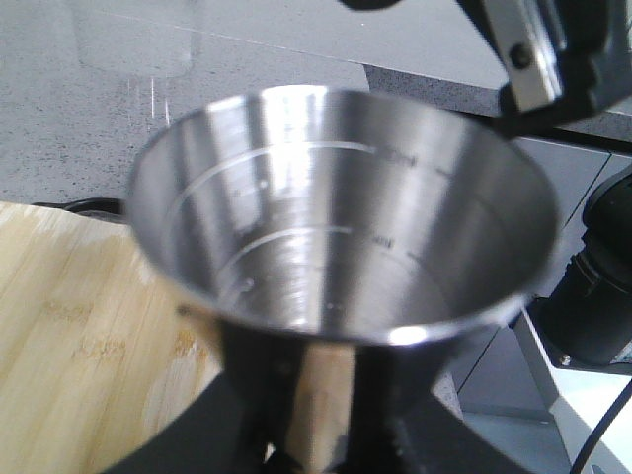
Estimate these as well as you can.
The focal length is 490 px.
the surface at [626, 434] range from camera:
401 millimeters
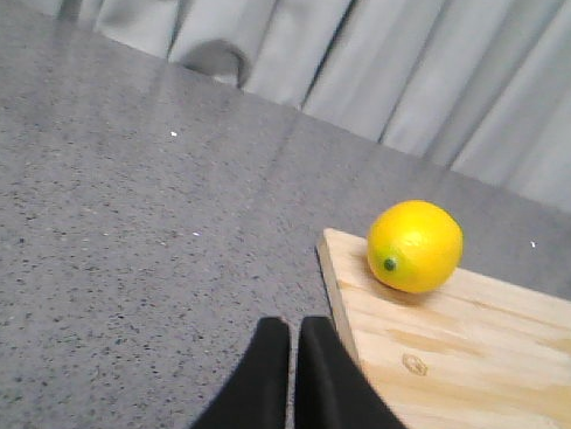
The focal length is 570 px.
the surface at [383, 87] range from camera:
747 millimeters
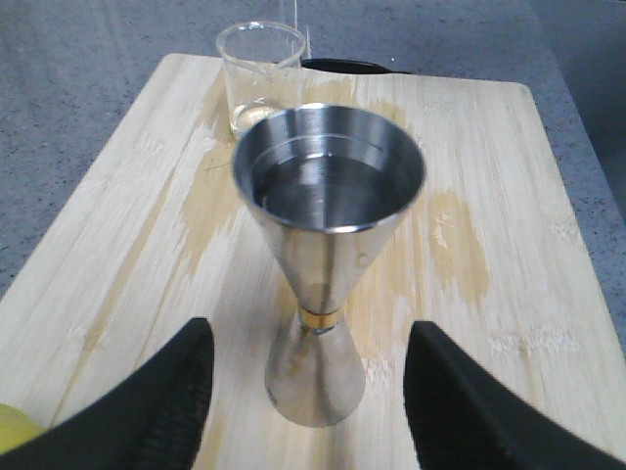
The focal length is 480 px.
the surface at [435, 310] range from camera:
225 millimeters
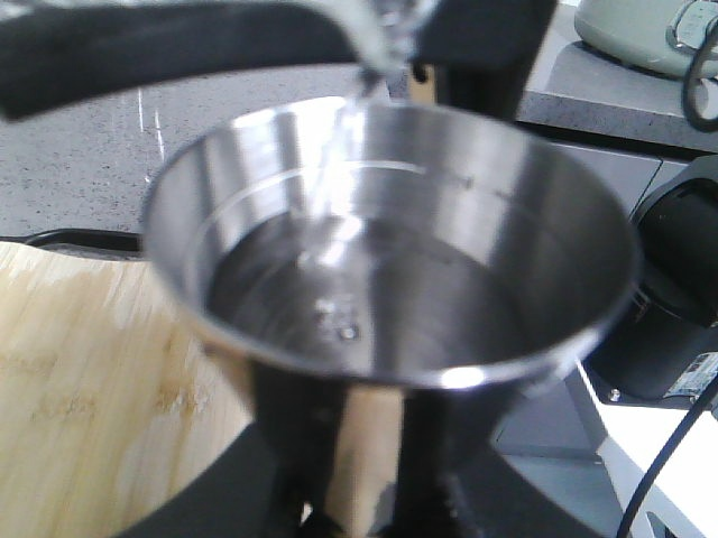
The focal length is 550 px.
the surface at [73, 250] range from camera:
285 millimeters
